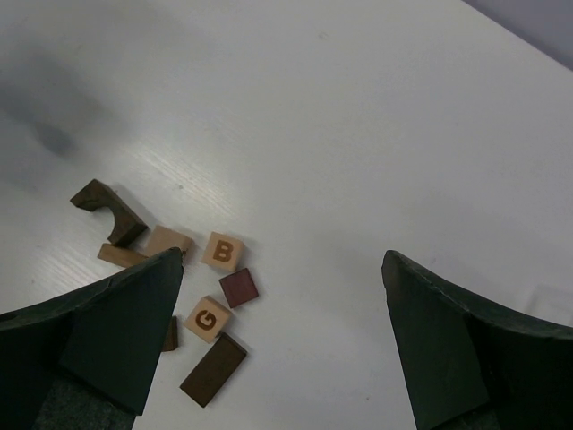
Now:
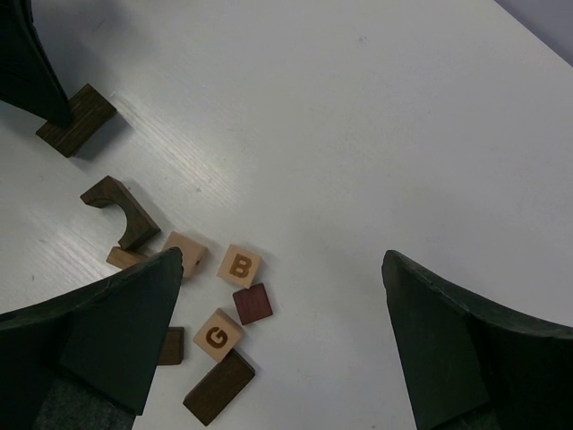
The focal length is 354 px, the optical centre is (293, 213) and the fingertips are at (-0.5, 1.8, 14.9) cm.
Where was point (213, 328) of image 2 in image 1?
[202, 311]
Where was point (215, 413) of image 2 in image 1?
[211, 394]
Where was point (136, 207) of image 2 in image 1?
[122, 207]
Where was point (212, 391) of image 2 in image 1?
[207, 374]
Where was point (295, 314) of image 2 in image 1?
[281, 295]
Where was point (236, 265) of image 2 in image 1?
[219, 251]
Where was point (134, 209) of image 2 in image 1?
[121, 208]
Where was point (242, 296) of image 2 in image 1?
[228, 281]
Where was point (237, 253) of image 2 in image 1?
[219, 240]
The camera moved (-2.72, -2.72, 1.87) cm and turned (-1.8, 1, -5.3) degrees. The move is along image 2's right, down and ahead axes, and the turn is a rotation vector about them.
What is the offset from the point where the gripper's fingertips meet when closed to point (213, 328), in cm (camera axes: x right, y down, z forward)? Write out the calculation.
Match in image 1: (202, 311)
Lens distortion: small
With the camera's turn undone = (202, 311) rotated by (1.8, -1, 5.3) degrees = (188, 291)
Shift in y = 291 - 328 = -37 px
Pixels from centre = 291 - 213 = 78 px
Depth = (focal length * move down - pixels from centre * move ahead) / shift = (354 * (-2.72) - 78 * 1.87) / (-37) = (-962.88 - 145.86) / (-37) = -1108.74 / (-37) = 30.0 cm
Right of the camera = (x - centre x) * depth / focal length = (213 - 293) * 30.0 / 354 = -6.8 cm
Down from the camera = (y - centre y) * depth / focal length = (328 - 213) * 30.0 / 354 = 9.7 cm
From the fingertips = (right, down, depth) - fingertips = (-6.8, 9.7, 30.0) - (-0.5, 1.8, 14.9) = (-6.3, 7.9, 15.1) cm
Would the fingertips close on that exact spot? no
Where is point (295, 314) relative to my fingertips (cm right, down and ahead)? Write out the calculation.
Match in image 1: (281, 295)
Lens distortion: small
With the camera's turn undone = (281, 295) rotated by (1.8, -1, 5.3) degrees = (268, 282)
Shift in y = 282 - 314 = -32 px
Pixels from centre = 282 - 213 = 69 px
Depth = (focal length * move down - pixels from centre * move ahead) / shift = (354 * (-2.72) - 69 * 1.87) / (-32) = (-962.88 - 129.03) / (-32) = -1091.91 / (-32) = 34.1 cm
Right of the camera = (x - centre x) * depth / focal length = (295 - 293) * 34.1 / 354 = 0.2 cm
Down from the camera = (y - centre y) * depth / focal length = (314 - 213) * 34.1 / 354 = 9.7 cm
From the fingertips = (right, down, depth) - fingertips = (0.2, 9.7, 34.1) - (-0.5, 1.8, 14.9) = (0.7, 7.9, 19.2) cm
Would the fingertips close on that exact spot? no
